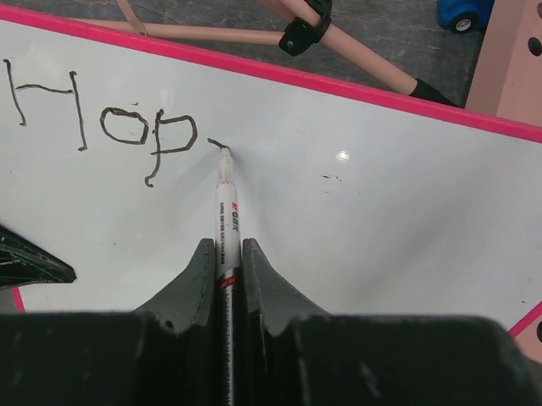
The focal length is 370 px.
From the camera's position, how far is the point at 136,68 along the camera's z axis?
0.163m

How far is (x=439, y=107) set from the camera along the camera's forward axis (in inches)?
6.67

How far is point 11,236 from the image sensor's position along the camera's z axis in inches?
8.86

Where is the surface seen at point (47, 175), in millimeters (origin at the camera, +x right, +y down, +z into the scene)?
(-130, -16, 200)

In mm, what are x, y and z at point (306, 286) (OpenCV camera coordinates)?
(22, 53, 235)

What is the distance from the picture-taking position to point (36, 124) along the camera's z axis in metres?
0.181

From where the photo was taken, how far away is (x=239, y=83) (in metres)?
0.165

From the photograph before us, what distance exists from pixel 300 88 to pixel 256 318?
121mm

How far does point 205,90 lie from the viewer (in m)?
0.168

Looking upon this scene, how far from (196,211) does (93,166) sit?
0.206ft

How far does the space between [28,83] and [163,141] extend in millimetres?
71

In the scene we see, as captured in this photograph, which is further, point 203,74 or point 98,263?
point 98,263

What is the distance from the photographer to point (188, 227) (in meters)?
0.216

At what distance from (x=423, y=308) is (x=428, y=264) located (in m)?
0.038

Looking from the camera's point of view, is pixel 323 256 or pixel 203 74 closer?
pixel 203 74

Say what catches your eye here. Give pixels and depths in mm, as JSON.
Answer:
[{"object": "marker", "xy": [226, 203], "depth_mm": 142}]

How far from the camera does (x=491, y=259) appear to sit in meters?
0.215

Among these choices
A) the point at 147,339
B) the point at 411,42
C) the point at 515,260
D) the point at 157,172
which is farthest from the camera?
the point at 411,42
